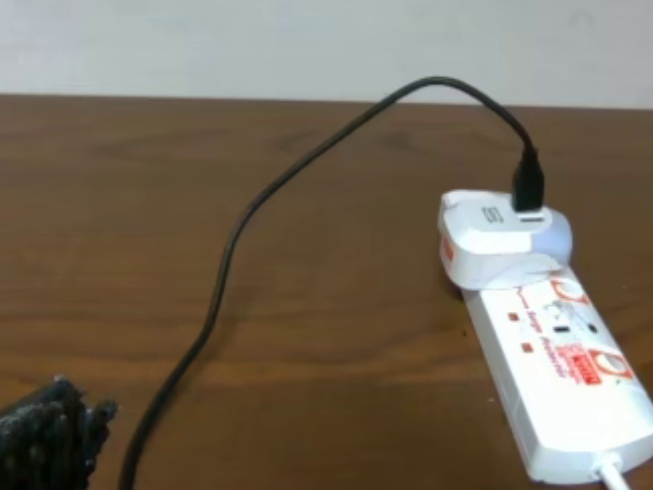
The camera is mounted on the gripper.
gripper to the strip @ [561, 374]: go left or go right?
Options: right | left
-> right
gripper to the plug @ [494, 234]: go left or go right?
Options: left | right
-> right
How far is the plug @ [494, 234] beyond where the jaws currently end, along the gripper axis?
Options: 23.4 centimeters | 5.5 centimeters | 11.3 centimeters | 2.6 centimeters
-> 23.4 centimeters
What distance along the pointing axis separates the jaws from the strip @ [561, 374]?
Options: 30.8 centimeters | 17.3 centimeters | 55.0 centimeters | 9.7 centimeters
-> 17.3 centimeters
